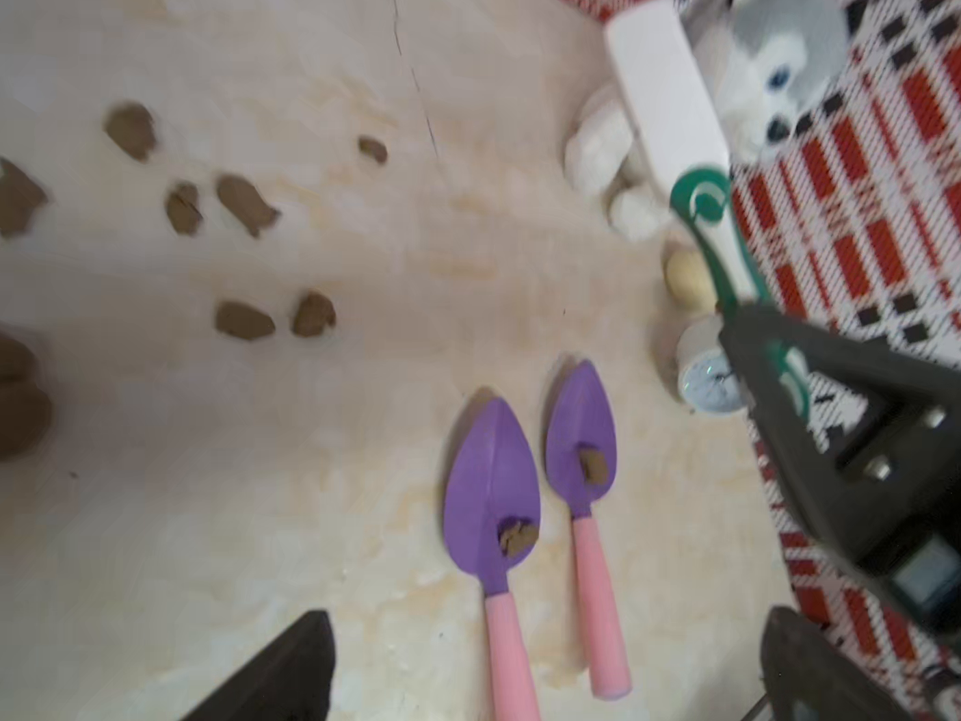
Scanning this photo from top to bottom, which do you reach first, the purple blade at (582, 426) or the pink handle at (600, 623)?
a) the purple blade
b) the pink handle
a) the purple blade

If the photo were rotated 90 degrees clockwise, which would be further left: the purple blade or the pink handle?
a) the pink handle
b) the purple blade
a) the pink handle

